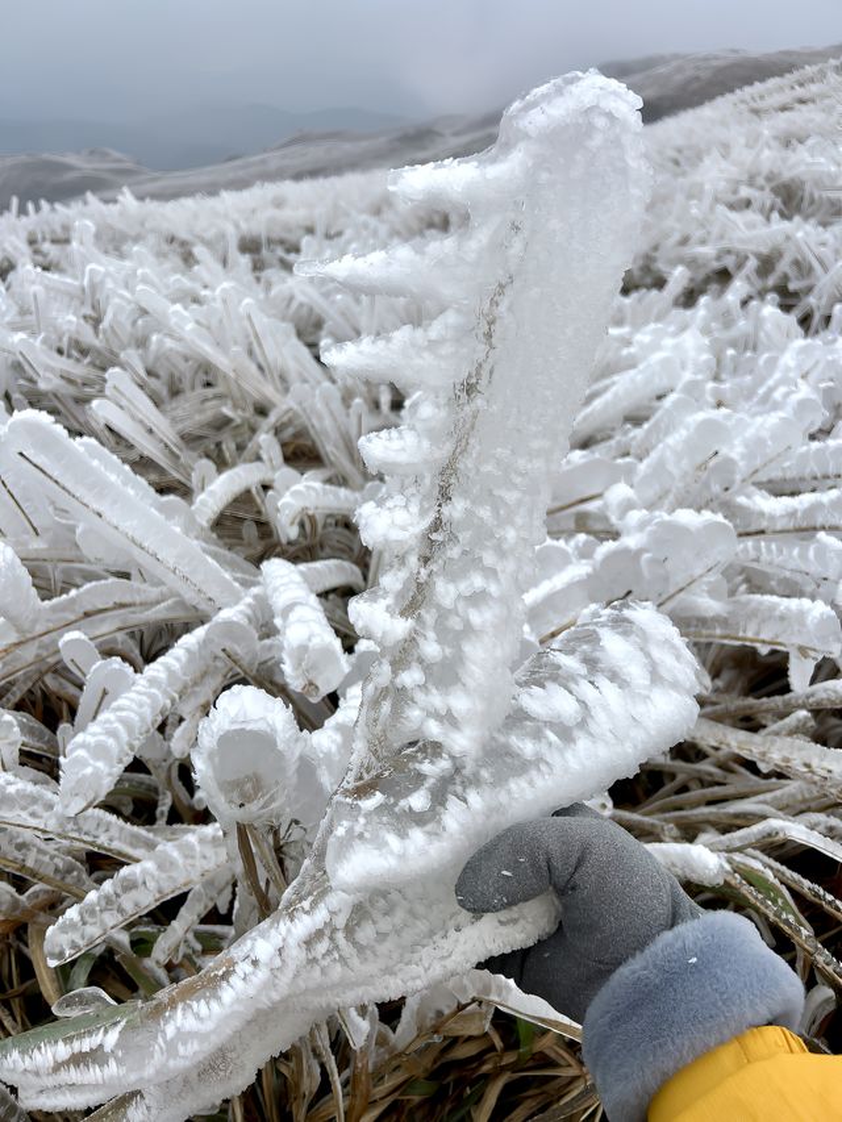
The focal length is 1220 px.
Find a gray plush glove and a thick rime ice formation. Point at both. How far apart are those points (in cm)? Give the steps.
Gray plush glove: at (628, 954), depth: about 63.8 cm
Thick rime ice formation: at (483, 401), depth: about 51.7 cm
Offset across the image: about 28.6 cm
Depth offset = 63.8 - 51.7 = 12.1 cm
Total distance = sqrt(offset across the image^2 + depth offset^2) = sqrt(28.6^2 + 12.1^2) = 31.1 cm
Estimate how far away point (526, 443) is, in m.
0.532
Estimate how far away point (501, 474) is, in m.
0.537
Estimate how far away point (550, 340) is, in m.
0.504
